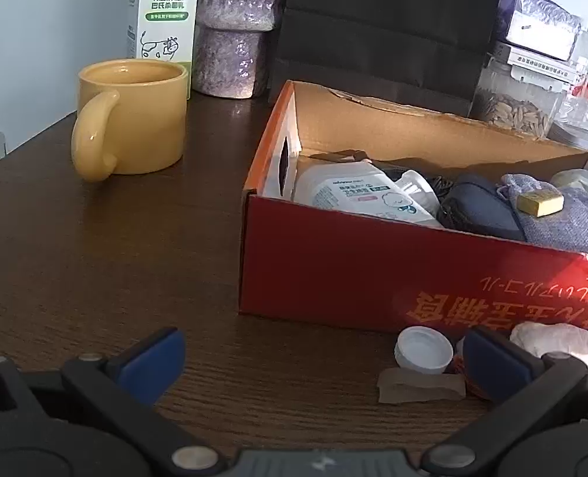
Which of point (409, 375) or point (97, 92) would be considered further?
point (97, 92)

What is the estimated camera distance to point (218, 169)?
366 millimetres

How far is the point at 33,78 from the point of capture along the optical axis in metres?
0.66

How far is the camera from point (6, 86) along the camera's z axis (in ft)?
2.21

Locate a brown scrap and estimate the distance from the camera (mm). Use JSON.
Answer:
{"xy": [418, 385], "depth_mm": 194}

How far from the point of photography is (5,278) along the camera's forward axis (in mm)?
217

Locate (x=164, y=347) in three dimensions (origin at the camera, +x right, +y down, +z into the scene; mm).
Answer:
(-37, 31, 119)

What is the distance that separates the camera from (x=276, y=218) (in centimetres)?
18.9

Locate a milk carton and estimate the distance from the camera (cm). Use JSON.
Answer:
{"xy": [166, 1], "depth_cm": 43.0}

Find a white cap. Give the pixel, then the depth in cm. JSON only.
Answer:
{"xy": [423, 347], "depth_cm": 20.8}

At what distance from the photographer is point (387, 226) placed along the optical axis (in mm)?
186

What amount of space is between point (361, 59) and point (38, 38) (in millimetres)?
567

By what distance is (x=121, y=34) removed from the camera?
0.61 m

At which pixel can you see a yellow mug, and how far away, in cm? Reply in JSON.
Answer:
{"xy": [131, 115], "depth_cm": 30.5}

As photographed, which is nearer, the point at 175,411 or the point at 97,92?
the point at 175,411

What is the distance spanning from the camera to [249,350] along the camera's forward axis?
20.8 cm

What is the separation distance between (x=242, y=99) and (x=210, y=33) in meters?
0.10

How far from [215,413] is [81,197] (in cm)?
20.4

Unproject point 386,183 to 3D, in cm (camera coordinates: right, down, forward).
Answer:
(6.1, -3.6, 28.3)

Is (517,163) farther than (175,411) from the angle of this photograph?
Yes

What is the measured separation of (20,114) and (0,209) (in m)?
0.57

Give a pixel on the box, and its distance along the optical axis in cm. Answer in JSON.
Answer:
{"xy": [386, 276], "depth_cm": 20.2}
